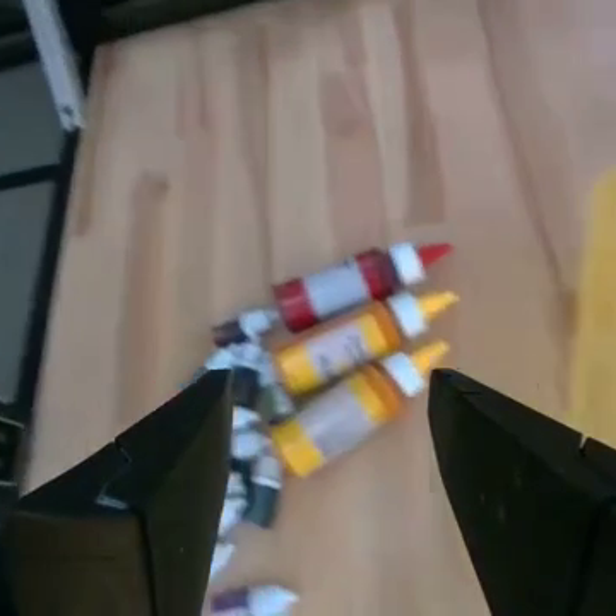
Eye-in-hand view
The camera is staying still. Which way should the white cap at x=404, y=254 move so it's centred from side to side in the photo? Left.
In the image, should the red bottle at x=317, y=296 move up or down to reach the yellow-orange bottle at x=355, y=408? Down.
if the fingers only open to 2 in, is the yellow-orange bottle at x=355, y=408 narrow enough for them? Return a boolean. True
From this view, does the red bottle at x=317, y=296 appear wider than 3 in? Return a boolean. False
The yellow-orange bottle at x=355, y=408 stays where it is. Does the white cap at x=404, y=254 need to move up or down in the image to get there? Down.
